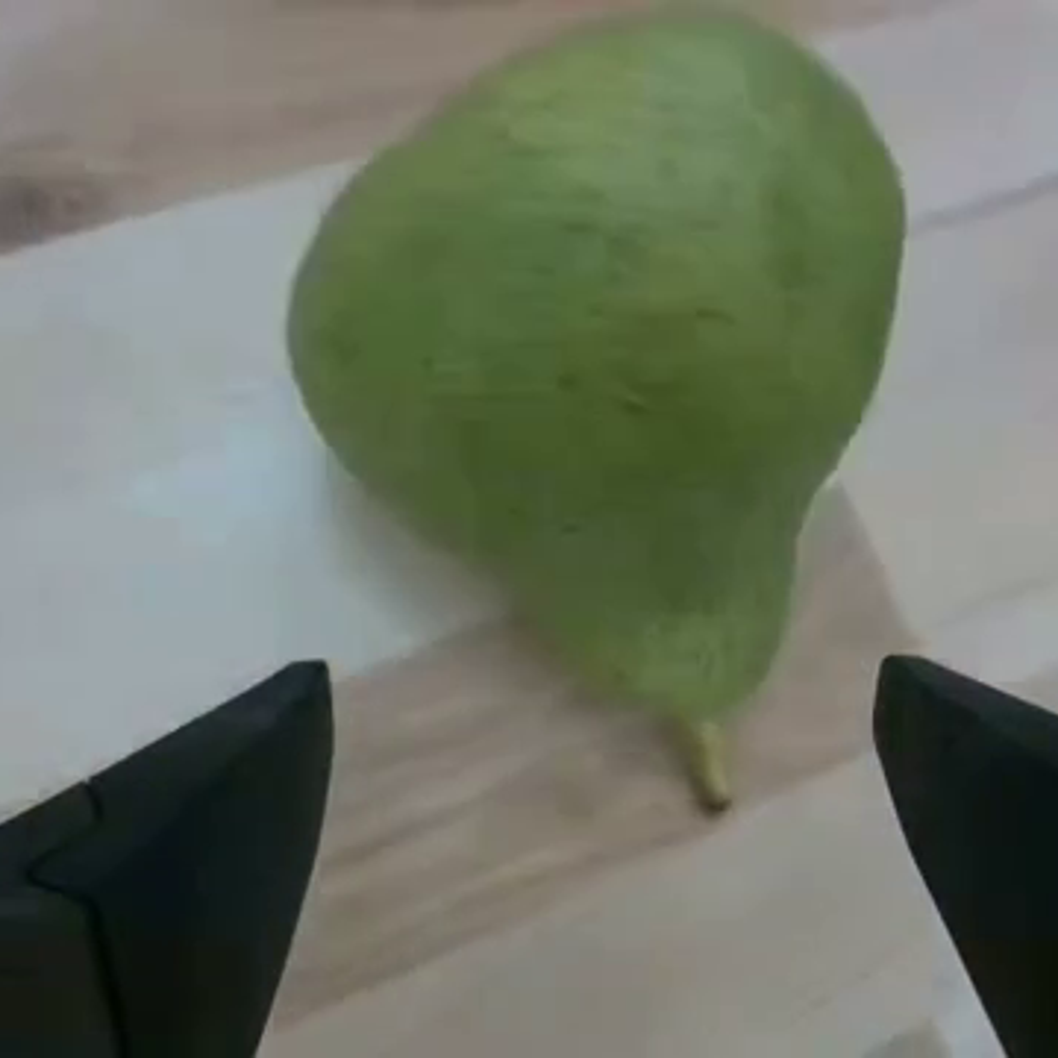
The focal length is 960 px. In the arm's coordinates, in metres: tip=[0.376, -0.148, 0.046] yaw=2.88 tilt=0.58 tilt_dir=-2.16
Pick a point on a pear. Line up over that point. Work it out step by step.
Pear: at (595, 351)
Spot straight below the gripper: (516, 710)
Offset right in the picture ≈ -0.003 m
Offset up in the picture ≈ 0.039 m
Picture right, in the arm's axes = (cos(yaw), sin(yaw)) = (cos(2.88), sin(2.88)) = (-0.966, 0.259)
Picture up, in the arm's axes = (-sin(yaw), cos(yaw)) = (-0.259, -0.966)
Move = offset right × picture right + offset up × picture up = -0.003 × (-0.966, 0.259) + 0.039 × (-0.259, -0.966) = (-0.007, -0.038) m
New position = tip + move = (0.376, -0.148) + (-0.007, -0.038) = (0.369, -0.186) m
Distance to move = √((-0.007)² + (-0.038)²) = 0.039 m
Already lined up (within 0.02 m)? 0.039 ≥ 0.02, so no
